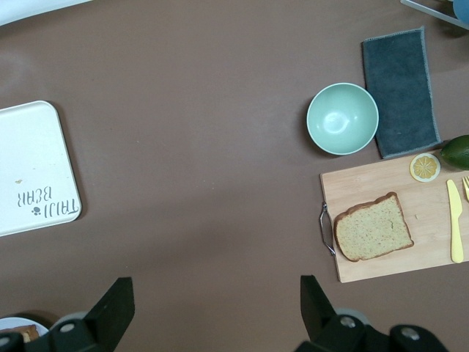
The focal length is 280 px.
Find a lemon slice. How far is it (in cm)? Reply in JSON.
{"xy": [426, 166], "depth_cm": 56.6}
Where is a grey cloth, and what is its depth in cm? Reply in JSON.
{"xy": [394, 58], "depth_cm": 56.1}
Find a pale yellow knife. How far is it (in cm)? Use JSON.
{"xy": [455, 199], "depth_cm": 57.1}
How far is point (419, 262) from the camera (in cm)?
58.6
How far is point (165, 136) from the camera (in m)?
0.598
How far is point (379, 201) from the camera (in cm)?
57.0
